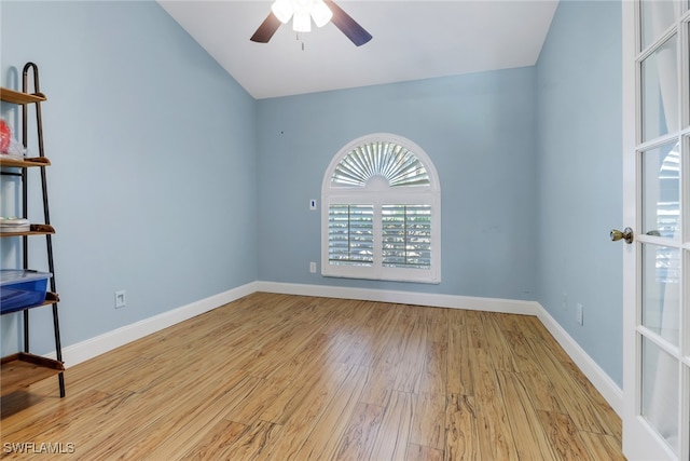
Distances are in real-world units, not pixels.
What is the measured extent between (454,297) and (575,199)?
1603 millimetres

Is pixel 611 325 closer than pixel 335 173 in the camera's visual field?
Yes

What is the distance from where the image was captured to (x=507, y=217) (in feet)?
10.7

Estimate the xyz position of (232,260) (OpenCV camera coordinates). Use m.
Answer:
(-1.34, 0.36, 3.77)

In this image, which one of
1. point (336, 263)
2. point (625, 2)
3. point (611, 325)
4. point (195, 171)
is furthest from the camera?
point (336, 263)

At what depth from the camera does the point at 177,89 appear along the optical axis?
2988 millimetres

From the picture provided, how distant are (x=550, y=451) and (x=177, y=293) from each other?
3008 mm

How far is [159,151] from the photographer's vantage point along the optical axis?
2828 mm

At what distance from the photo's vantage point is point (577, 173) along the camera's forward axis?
2.16 meters

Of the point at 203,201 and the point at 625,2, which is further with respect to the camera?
the point at 203,201

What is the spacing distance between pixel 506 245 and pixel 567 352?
4.05ft

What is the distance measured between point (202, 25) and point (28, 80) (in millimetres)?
1601

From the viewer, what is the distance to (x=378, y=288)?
12.2ft

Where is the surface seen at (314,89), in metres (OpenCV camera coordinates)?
(-0.37, -1.70, 3.83)

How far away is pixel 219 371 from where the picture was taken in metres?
2.09

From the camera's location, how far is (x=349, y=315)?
3.25 meters

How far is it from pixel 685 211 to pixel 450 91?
277cm

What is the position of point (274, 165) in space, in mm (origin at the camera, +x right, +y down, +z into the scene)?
(-914, -837, 4117)

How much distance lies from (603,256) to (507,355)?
96 centimetres

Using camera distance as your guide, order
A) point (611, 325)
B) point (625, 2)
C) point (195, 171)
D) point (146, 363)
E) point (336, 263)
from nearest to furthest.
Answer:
point (625, 2) < point (611, 325) < point (146, 363) < point (195, 171) < point (336, 263)

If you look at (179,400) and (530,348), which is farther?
(530,348)

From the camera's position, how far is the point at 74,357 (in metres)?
2.18

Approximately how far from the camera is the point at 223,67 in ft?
11.7
